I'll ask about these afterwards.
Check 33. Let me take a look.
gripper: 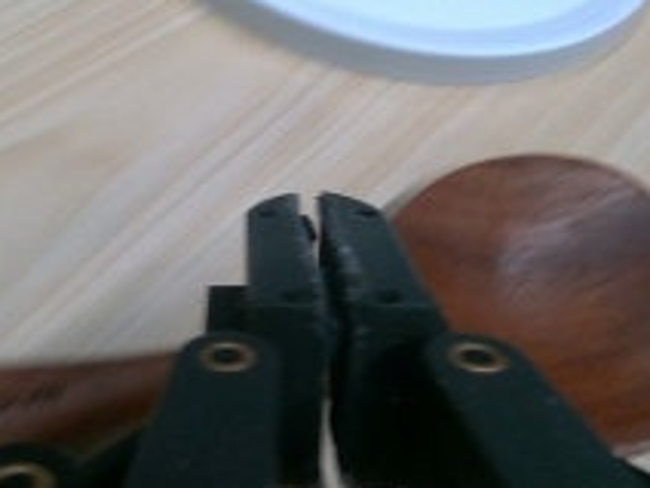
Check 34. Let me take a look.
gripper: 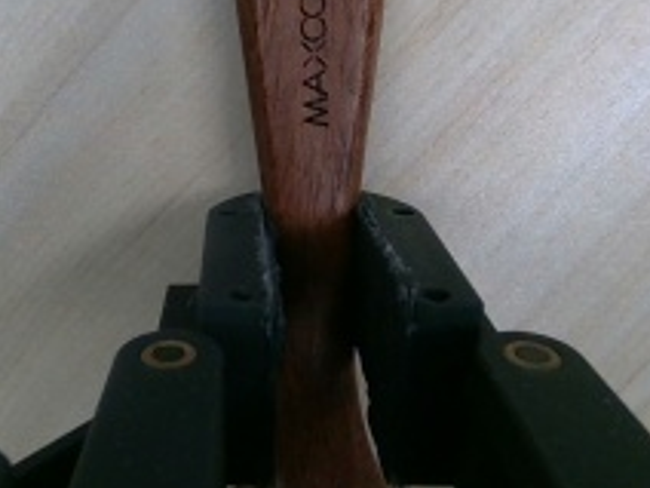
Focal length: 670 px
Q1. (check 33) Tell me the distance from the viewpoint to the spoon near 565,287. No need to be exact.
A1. I'd estimate 17 cm.

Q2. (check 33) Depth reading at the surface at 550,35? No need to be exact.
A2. About 21 cm from the camera.

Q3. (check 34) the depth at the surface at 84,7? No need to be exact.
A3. Looks like 10 cm.

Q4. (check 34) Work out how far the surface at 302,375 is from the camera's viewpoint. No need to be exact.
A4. Looks like 9 cm.

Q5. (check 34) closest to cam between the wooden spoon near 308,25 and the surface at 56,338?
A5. Looks like the wooden spoon near 308,25.

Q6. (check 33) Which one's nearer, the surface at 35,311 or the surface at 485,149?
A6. That's the surface at 35,311.

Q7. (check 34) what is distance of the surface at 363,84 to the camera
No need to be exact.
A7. It's roughly 8 cm from the lens.

